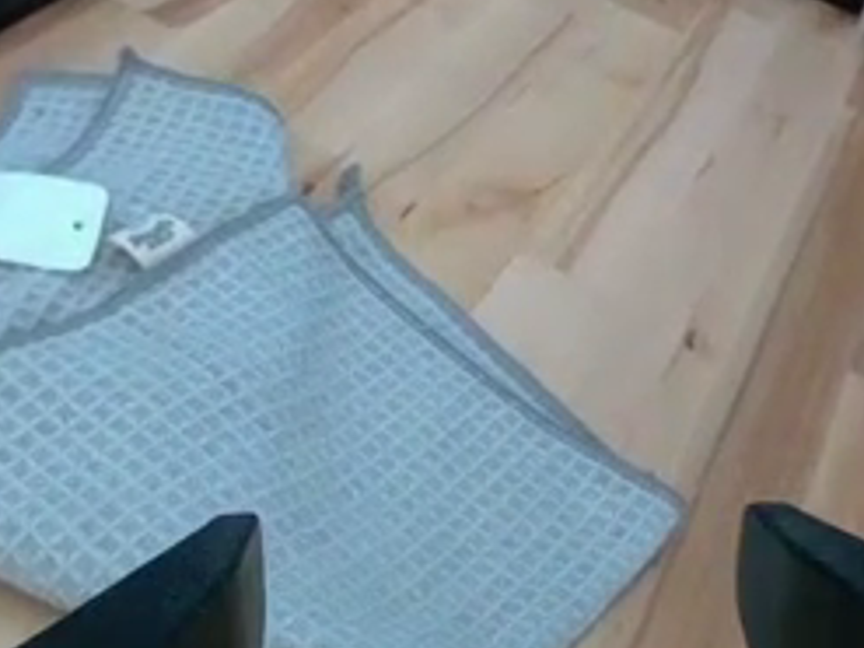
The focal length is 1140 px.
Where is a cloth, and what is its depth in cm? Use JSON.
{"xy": [68, 415], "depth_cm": 31.3}
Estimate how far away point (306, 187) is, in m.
0.438
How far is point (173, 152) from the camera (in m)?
0.413
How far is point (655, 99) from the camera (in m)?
0.538
